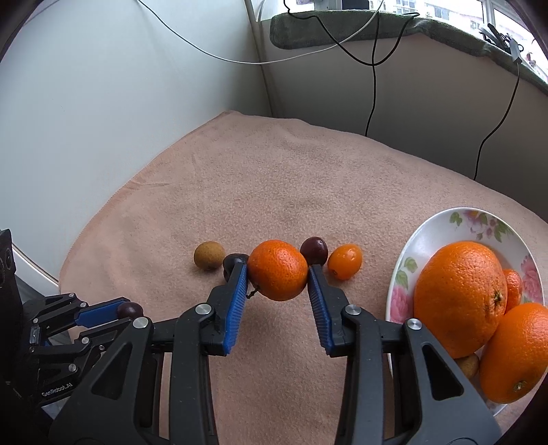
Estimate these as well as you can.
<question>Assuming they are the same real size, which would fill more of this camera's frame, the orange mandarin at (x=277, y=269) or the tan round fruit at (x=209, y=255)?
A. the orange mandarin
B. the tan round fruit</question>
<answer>A</answer>
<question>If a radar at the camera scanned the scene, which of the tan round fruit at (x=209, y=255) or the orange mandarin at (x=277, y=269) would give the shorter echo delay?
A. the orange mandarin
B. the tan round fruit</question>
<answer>A</answer>
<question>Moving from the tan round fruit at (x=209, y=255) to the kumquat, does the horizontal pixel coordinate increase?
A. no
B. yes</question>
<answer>B</answer>
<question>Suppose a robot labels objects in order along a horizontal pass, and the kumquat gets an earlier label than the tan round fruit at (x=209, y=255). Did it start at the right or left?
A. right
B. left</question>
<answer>A</answer>
